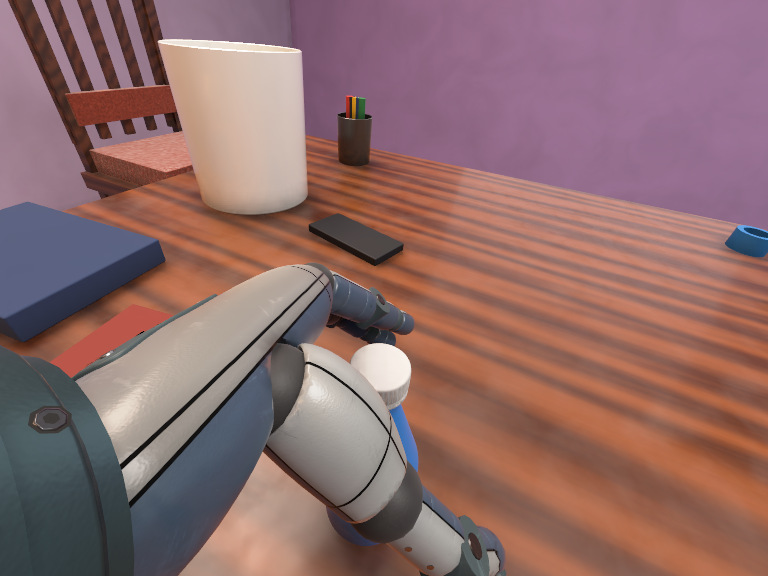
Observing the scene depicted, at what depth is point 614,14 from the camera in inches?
88.03

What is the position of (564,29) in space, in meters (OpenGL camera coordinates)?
(1.262, 1.808, -2.376)

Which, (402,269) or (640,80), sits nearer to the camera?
(402,269)

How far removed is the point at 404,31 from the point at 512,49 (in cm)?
88.9

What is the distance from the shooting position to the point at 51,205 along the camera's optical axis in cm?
196.5

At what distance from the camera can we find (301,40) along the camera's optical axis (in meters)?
3.181

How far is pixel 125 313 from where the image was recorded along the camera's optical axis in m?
0.304

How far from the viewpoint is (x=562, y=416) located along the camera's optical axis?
0.910 feet

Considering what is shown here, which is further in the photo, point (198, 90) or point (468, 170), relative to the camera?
point (468, 170)

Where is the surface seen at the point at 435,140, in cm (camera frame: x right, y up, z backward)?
(47.5, 136.2, -313.6)

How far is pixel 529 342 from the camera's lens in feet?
1.129

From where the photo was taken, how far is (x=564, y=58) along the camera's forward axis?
2.456m

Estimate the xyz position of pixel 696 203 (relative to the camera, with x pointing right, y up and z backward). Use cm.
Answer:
(236.0, 63.8, -256.6)

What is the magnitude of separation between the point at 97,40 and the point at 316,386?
171.9 centimetres

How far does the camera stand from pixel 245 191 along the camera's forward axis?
1.626 feet

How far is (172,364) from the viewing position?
0.062 metres

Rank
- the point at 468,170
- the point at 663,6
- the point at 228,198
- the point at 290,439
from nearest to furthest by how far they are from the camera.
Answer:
the point at 290,439 < the point at 228,198 < the point at 468,170 < the point at 663,6

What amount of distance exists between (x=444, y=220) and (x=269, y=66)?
1.060ft

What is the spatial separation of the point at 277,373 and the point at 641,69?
3234mm

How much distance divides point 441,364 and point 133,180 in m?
1.396

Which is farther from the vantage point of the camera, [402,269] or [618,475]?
[402,269]

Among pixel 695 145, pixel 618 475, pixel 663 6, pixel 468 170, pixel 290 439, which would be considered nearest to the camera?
pixel 290 439

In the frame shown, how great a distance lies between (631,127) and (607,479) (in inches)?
121.89
